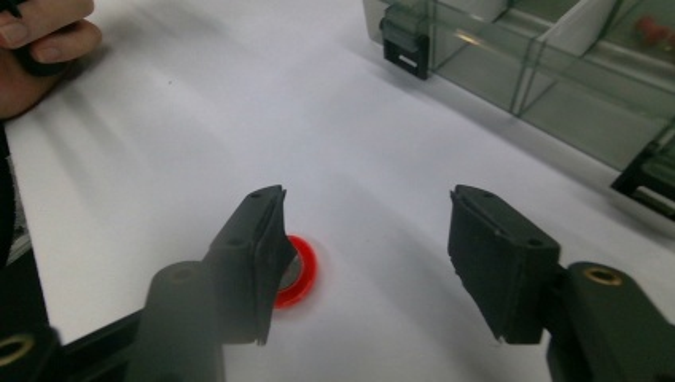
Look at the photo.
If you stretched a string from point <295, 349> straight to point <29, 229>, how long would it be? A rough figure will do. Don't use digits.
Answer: seventeen centimetres
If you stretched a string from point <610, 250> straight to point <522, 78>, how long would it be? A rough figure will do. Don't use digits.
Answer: seven centimetres
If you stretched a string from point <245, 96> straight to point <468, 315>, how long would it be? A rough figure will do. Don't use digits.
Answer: sixteen centimetres
